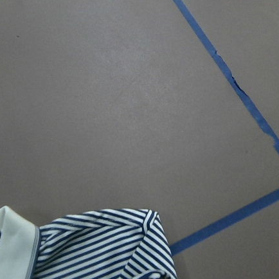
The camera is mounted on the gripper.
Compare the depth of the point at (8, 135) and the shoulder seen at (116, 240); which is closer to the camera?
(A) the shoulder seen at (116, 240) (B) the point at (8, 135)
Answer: (A)
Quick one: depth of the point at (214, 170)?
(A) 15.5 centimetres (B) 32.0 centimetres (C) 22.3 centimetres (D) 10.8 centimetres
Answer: (B)
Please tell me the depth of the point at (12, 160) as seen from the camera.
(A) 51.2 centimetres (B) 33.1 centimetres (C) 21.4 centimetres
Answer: (B)
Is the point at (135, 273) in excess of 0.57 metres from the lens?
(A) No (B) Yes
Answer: (A)
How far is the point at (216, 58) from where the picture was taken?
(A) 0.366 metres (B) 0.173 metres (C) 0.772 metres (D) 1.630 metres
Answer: (A)
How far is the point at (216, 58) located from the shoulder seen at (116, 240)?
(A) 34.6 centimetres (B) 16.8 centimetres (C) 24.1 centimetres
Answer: (C)
